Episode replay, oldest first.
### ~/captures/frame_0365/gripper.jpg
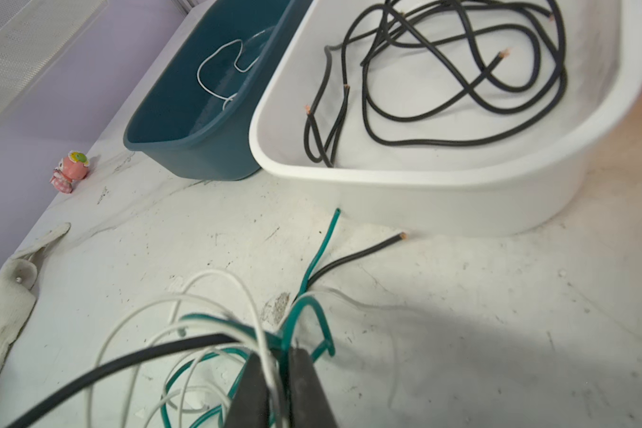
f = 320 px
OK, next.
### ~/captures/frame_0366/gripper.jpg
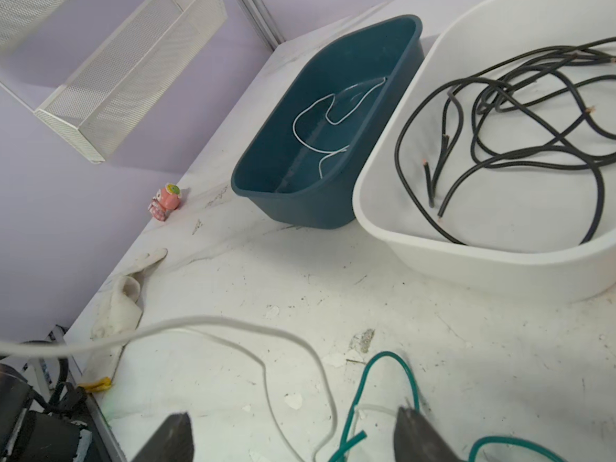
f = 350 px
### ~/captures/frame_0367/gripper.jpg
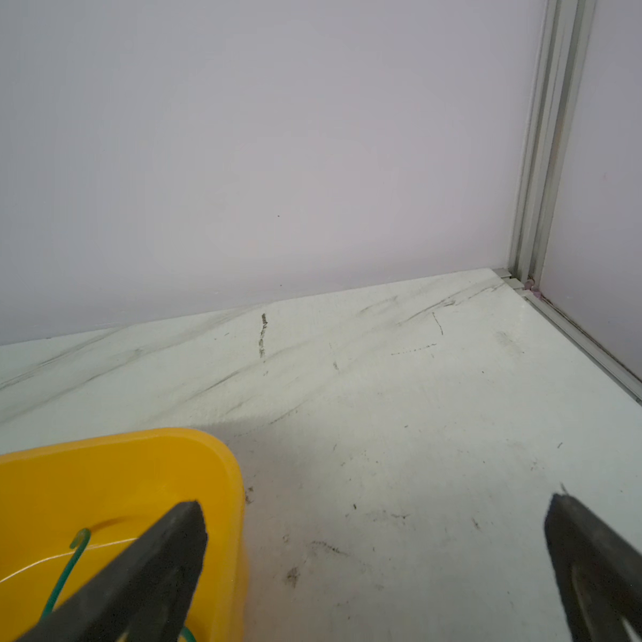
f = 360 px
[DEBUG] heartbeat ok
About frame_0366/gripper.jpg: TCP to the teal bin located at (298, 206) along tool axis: 232 mm
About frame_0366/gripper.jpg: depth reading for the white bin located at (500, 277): 193 mm
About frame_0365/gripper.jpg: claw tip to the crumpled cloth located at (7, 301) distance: 396 mm
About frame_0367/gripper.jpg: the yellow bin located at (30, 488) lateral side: Left
